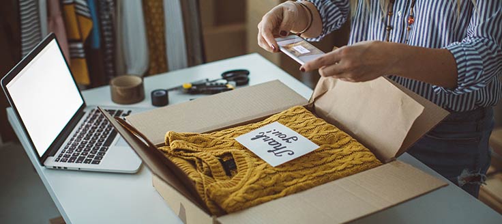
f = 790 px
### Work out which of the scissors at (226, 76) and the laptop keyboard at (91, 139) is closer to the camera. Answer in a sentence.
The laptop keyboard is closer.

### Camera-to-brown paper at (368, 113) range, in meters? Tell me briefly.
Depth: 1.66 metres.

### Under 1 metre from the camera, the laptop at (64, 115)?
no

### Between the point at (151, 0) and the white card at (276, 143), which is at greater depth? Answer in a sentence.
The point at (151, 0) is the farther one.

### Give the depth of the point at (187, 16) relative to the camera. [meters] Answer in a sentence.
The camera is 2.89 metres from the point at (187, 16).

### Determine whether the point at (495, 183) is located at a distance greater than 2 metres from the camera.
yes

